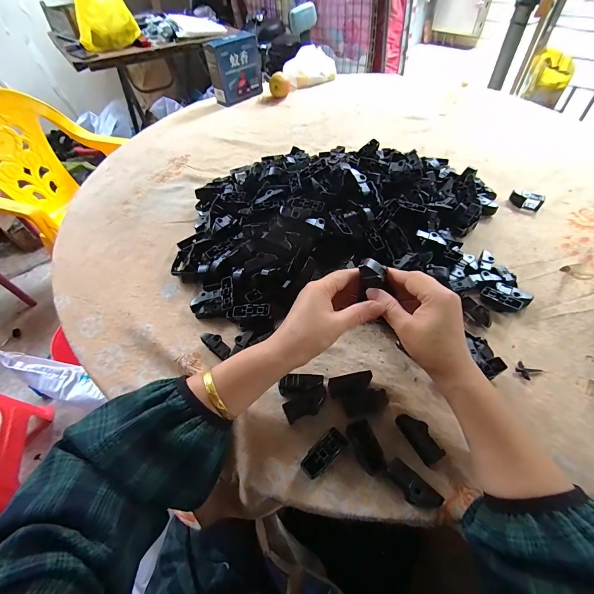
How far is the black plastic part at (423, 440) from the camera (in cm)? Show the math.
Endpoints: (400, 414), (436, 463)
True span ≈ 6.1 cm
Apparent span = √((436 - 400)² + (463 - 414)²) = 61 px
Focal length ≈ 310 px
Depth = focal length × true span / apparent span = 310 × 6.1 / 61 = 31.0 cm
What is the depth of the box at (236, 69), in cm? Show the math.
Endpoints: (227, 35), (244, 100)
True span ≈ 18.3 cm
Apparent span = √((244 - 227)² + (100 - 35)²) = 67 px
Depth = focal length × true span / apparent span = 310 × 18.3 / 67 = 84.7 cm
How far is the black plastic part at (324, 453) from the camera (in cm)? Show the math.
Endpoints: (341, 433), (305, 473)
True span ≈ 5.3 cm
Apparent span = √((341 - 305)² + (473 - 433)²) = 54 px
Depth = focal length × true span / apparent span = 310 × 5.3 / 54 = 30.4 cm
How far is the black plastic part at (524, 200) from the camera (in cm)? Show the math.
Endpoints: (508, 198), (543, 203)
True span ≈ 6.0 cm
Apparent span = √((543 - 508)² + (203 - 198)²) = 35 px
Depth = focal length × true span / apparent span = 310 × 6.0 / 35 = 53.1 cm
